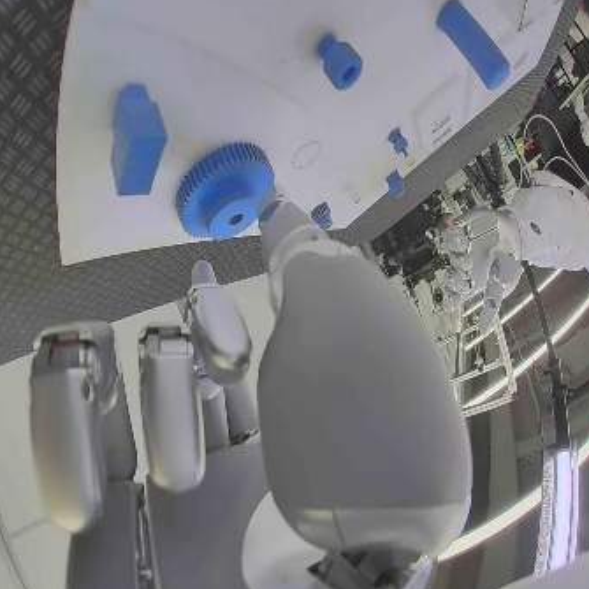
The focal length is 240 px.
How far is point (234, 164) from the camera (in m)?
0.112
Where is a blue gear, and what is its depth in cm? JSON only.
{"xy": [218, 197], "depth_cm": 12.1}
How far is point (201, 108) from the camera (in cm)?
8.6
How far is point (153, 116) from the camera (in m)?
0.061
